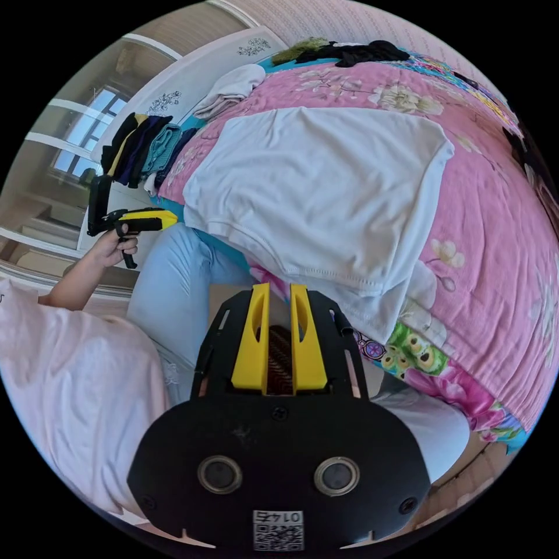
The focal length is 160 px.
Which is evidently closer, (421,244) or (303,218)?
(421,244)

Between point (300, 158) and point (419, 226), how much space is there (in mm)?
195

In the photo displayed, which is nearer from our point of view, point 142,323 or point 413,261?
point 413,261

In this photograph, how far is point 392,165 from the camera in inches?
5.54

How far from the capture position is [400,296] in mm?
148

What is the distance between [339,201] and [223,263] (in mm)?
392

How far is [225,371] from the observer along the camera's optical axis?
0.202 feet

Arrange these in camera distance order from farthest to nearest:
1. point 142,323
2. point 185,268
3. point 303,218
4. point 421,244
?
point 185,268 > point 142,323 > point 303,218 > point 421,244

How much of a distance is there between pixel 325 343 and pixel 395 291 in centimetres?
13.2

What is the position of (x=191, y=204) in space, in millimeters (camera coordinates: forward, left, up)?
(341, 219, 200)

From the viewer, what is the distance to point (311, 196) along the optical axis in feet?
0.62

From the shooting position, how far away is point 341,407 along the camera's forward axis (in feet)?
0.15

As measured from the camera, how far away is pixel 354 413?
42 mm

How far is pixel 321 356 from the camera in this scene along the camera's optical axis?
6.8 cm

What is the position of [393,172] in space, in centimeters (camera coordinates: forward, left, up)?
(13.8, -13.6, 13.6)

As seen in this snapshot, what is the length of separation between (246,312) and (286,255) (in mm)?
137

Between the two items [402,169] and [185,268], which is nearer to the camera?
[402,169]

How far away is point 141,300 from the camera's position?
28.3 cm

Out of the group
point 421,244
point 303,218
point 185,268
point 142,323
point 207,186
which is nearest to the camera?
point 421,244

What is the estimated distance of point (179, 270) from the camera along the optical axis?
0.36 metres

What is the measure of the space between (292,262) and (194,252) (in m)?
0.33

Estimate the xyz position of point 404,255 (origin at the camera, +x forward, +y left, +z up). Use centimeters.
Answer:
(12.8, -11.8, 2.9)

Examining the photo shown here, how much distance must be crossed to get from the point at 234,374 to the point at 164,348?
10.84 inches
